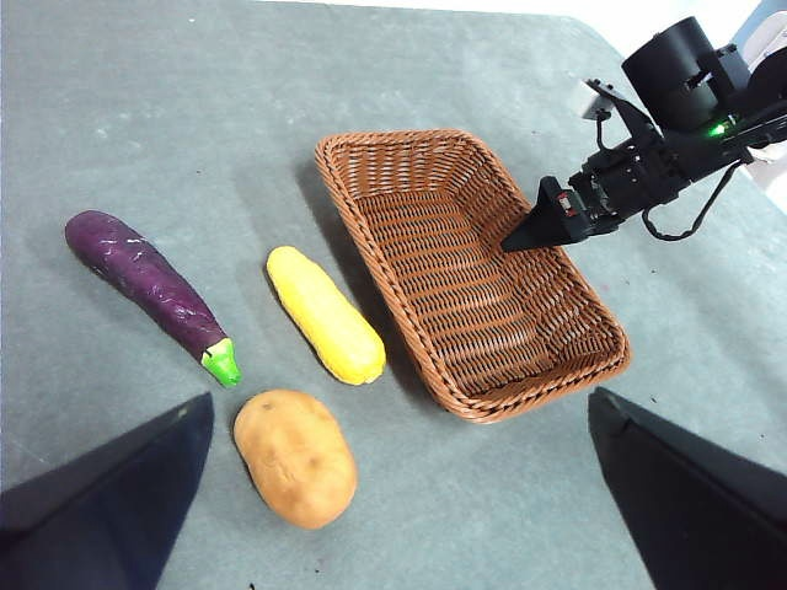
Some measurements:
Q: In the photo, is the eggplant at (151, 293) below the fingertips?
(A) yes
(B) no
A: B
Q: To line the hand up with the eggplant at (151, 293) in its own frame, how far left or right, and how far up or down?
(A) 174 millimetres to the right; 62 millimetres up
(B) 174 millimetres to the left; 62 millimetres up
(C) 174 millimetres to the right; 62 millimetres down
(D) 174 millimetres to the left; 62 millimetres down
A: D
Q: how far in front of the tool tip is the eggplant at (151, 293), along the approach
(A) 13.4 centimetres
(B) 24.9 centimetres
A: B
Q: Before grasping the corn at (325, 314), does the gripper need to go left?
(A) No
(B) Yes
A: B
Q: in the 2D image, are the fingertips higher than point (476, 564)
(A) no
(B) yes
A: B
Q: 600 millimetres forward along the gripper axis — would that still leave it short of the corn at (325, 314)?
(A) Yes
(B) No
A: B
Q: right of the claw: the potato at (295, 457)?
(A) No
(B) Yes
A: A
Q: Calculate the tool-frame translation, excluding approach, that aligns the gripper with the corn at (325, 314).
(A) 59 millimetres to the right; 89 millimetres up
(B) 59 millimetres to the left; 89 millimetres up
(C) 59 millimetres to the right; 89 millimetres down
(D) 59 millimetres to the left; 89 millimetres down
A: D
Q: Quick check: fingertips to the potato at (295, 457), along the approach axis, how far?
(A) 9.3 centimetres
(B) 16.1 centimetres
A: B
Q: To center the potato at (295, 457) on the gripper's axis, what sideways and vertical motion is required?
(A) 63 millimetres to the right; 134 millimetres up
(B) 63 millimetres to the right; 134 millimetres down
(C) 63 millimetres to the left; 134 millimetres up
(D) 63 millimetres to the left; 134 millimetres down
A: D
